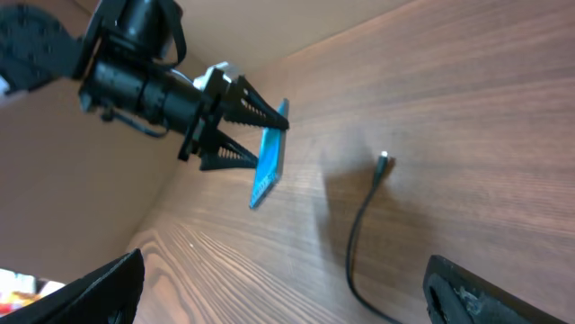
farther of the point at [114, 245] and the point at [548, 180]	the point at [114, 245]
point-to-point distance the point at [548, 180]–the point at [449, 263]	9 in
depth of the point at [449, 263]	3 in
